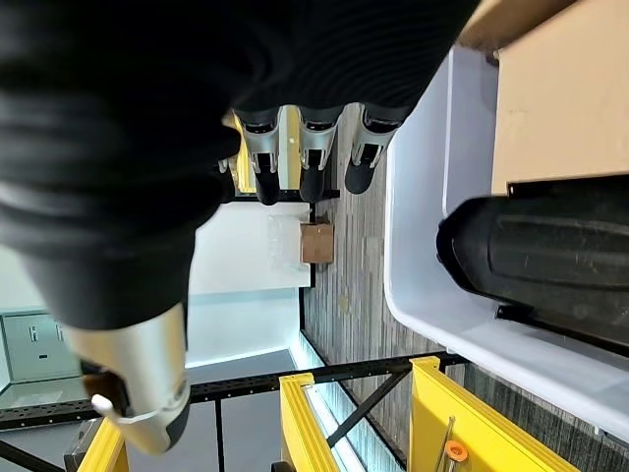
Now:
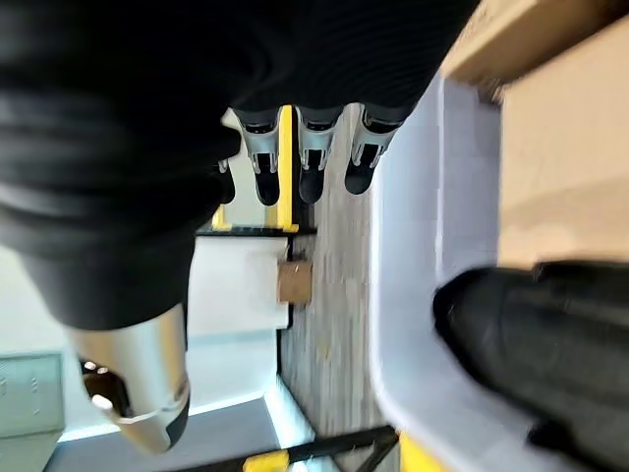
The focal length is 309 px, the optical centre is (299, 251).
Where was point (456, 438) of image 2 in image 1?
[450, 329]
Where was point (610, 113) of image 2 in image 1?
[576, 69]
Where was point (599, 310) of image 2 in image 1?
[558, 222]
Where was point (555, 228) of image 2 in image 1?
[533, 163]
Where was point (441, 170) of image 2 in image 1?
[450, 122]
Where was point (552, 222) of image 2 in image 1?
[531, 159]
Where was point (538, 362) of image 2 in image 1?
[514, 268]
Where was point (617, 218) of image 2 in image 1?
[576, 151]
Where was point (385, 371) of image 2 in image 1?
[397, 289]
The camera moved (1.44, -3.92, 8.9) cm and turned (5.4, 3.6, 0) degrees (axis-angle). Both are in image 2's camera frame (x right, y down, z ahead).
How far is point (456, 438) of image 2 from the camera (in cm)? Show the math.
Match in image 1: (450, 329)
Lens distortion: small
Corrected for the turn = (450, 329) rotated by (-5.4, -3.6, 0) degrees = (430, 358)
Disparity in y = 358 − 438 = -80 px
Pixels from centre = 358 − 251 = 107 px
Depth = (focal length × move down − pixels from centre × move ahead) ÷ disparity = (309 × (-3.92) − 107 × 8.9) ÷ (-80) = (-1211.28 − 952.3) ÷ (-80) = -2163.58 ÷ (-80) = 27.0 cm
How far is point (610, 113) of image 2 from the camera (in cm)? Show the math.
Match in image 1: (576, 69)
Lens distortion: small
Corrected for the turn = (576, 69) rotated by (-5.4, -3.6, 0) degrees = (531, 114)
Disparity in x = 531 − 610 = -79 px
Pixels from centre = 531 − 299 = 232 px
Depth = (focal length × move right − pixels from centre × move ahead) ÷ disparity = (309 × 1.44 − 232 × 8.9) ÷ (-79) = (444.96 − 2064.8) ÷ (-79) = -1619.84 ÷ (-79) = 20.5 cm
